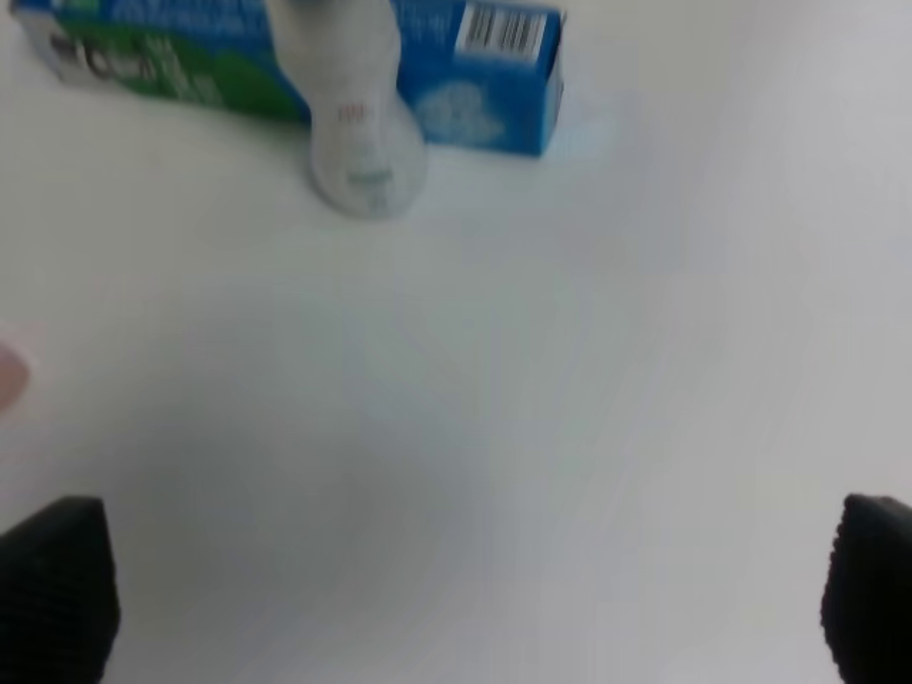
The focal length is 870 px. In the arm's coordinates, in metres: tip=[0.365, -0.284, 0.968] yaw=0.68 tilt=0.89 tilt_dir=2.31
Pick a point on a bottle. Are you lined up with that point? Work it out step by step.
Bottle: pixel (364, 136)
Where the gripper would land if lowered vertically: below the image
Error right in the image ~ -0.045 m
Error up in the image ~ 0.211 m
Image right, in the arm's axes = (cos(yaw), sin(yaw)) = (cos(0.68), sin(0.68)) = (0.778, 0.629)
Image up, in the arm's axes = (-sin(yaw), cos(yaw)) = (-0.629, 0.778)
Move = error right * image right + error up * image up = -0.045 * (0.778, 0.629) + 0.211 * (-0.629, 0.778) = (-0.168, 0.136) m
New position = tip + move = (0.365, -0.284) + (-0.168, 0.136) = (0.197, -0.148) m
Length of the move = sqrt((-0.168)**2 + 0.136**2) = 0.216 m
Lined up (within 0.02 m)? 0.216 >= 0.02, so no
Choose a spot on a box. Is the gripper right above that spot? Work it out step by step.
Box: pixel (486, 57)
Where the gripper would land if lowered vertically: below the image
Error right in the image ~ 0.006 m
Error up in the image ~ 0.252 m
Image right, in the arm's axes = (cos(yaw), sin(yaw)) = (cos(0.68), sin(0.68)) = (0.778, 0.629)
Image up, in the arm's axes = (-sin(yaw), cos(yaw)) = (-0.629, 0.778)
Move = error right * image right + error up * image up = 0.006 * (0.778, 0.629) + 0.252 * (-0.629, 0.778) = (-0.154, 0.200) m
New position = tip + move = (0.365, -0.284) + (-0.154, 0.200) = (0.211, -0.084) m
Length of the move = sqrt((-0.154)**2 + 0.200**2) = 0.252 m
Lined up (within 0.02 m)? 0.252 >= 0.02, so no
